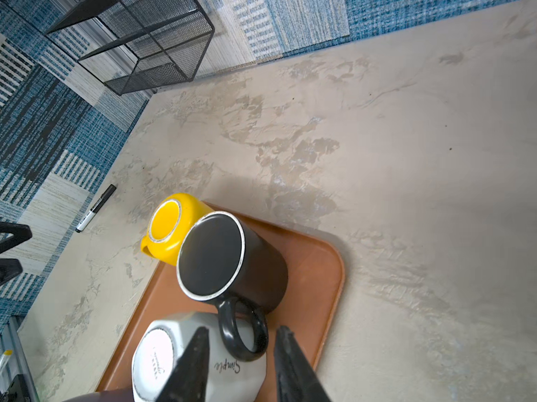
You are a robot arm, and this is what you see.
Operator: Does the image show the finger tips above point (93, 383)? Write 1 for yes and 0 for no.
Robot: 1
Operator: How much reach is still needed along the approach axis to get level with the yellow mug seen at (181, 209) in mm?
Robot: 174
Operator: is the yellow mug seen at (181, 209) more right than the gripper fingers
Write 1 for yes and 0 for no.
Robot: 0
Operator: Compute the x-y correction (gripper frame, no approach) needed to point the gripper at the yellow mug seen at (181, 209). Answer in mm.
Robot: left: 65 / down: 34
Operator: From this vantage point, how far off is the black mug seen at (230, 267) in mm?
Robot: 200
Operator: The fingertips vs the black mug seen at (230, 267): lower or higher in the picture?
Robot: lower
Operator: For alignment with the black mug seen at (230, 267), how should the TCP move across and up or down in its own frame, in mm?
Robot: left: 8 / down: 45
